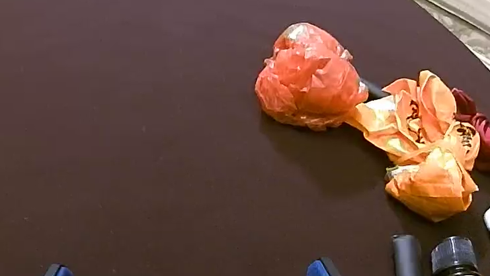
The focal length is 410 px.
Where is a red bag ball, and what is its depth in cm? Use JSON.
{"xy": [310, 85], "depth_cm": 18.0}
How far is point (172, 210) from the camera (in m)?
0.166
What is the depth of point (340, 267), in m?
0.149
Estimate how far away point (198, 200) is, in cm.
17.0
